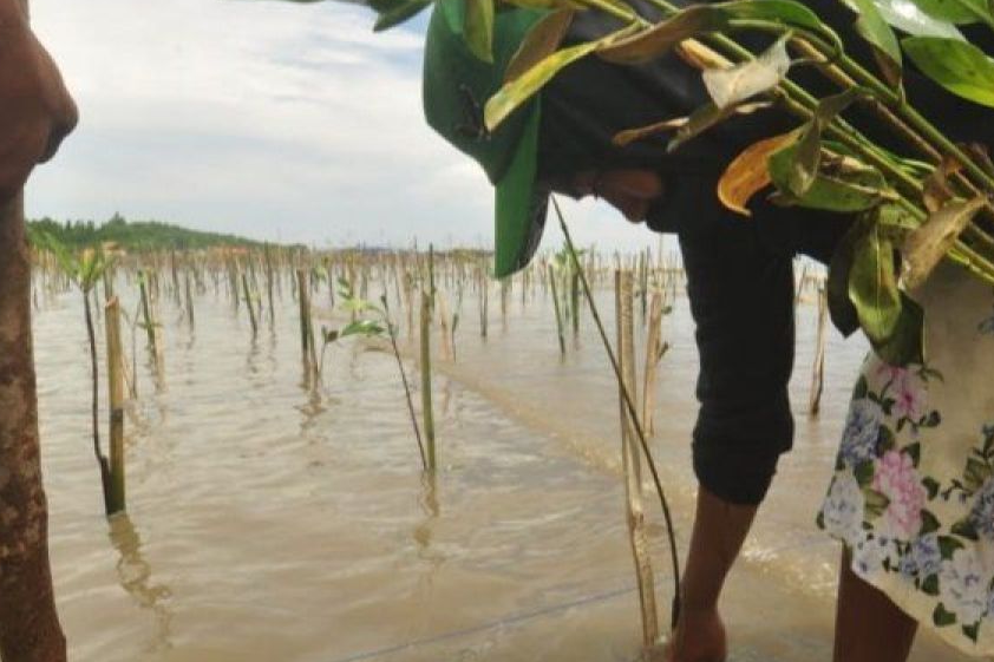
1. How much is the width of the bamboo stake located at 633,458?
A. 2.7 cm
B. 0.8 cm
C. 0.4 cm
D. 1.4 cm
A. 2.7 cm
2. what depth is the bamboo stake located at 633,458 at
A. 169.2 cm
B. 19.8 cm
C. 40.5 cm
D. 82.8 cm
A. 169.2 cm
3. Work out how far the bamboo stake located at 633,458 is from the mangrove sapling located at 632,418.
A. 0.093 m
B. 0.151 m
A. 0.093 m
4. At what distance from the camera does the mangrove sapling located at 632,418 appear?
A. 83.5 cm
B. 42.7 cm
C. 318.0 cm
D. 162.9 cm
D. 162.9 cm
